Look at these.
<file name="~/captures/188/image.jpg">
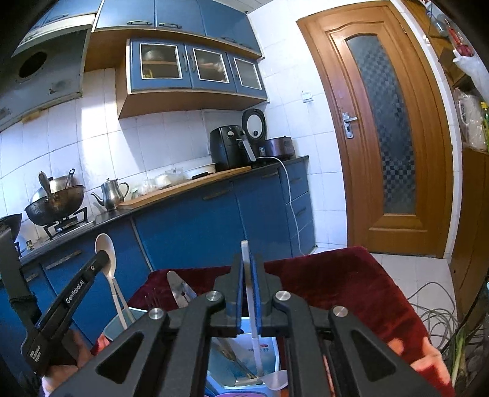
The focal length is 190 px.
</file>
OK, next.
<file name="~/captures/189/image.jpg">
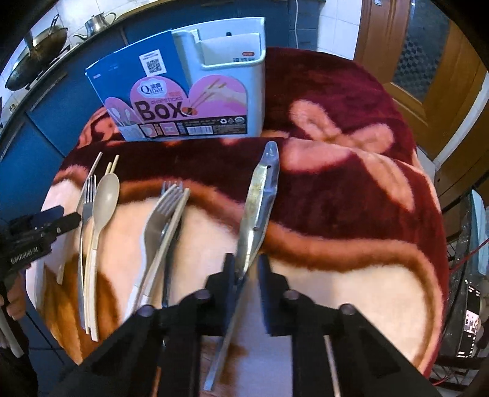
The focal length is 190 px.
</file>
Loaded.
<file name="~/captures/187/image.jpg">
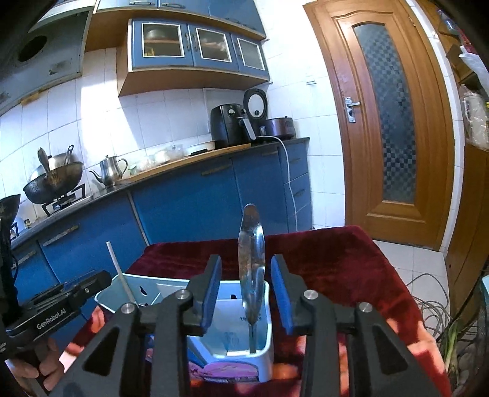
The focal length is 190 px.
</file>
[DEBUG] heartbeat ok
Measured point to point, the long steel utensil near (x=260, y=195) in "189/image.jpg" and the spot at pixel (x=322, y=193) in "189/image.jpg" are 6cm apart.
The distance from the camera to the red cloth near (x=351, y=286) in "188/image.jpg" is 28cm.
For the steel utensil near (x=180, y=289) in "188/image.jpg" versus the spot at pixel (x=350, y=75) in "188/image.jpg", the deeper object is the spot at pixel (x=350, y=75) in "188/image.jpg".
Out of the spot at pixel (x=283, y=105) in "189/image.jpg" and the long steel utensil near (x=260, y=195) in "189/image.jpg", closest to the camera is the long steel utensil near (x=260, y=195) in "189/image.jpg".
